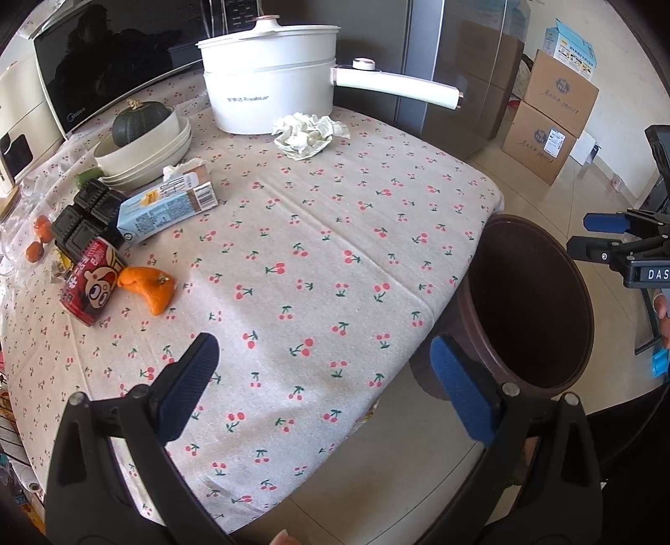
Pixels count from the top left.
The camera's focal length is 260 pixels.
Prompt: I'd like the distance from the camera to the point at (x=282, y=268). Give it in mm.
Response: Around 221 mm.

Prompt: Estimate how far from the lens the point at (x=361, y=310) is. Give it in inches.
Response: 7.8 in from the camera.

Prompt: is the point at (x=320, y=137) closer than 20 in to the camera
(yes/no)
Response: yes

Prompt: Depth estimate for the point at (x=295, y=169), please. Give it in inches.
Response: Approximately 12.2 in.

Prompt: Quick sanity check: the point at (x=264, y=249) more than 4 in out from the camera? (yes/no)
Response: yes

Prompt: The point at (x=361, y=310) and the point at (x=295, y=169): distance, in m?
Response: I get 0.204 m.

